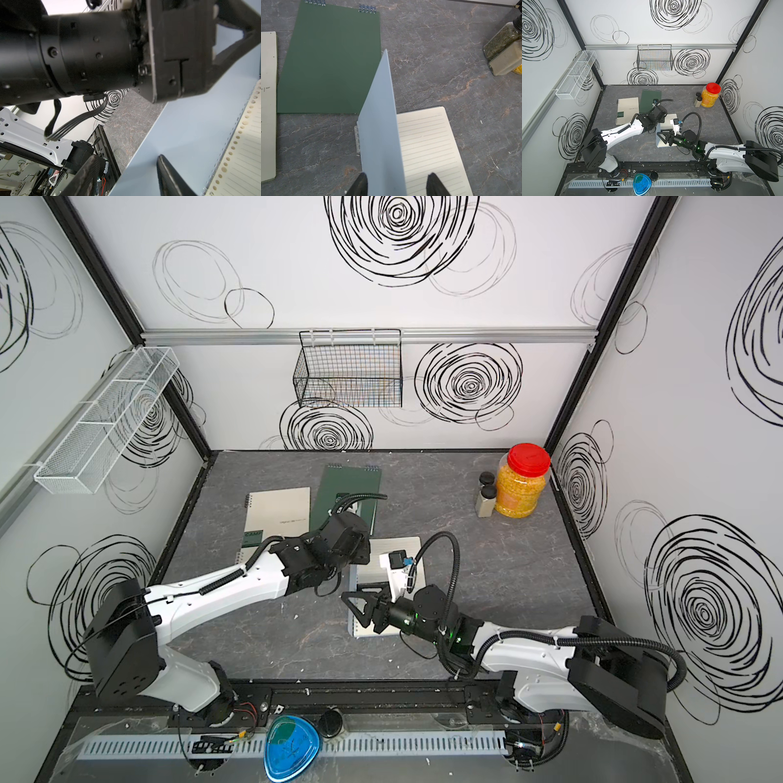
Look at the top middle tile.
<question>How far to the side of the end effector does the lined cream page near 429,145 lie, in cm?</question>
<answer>right: 6.1</answer>
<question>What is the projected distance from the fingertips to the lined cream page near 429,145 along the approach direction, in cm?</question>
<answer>14.4</answer>
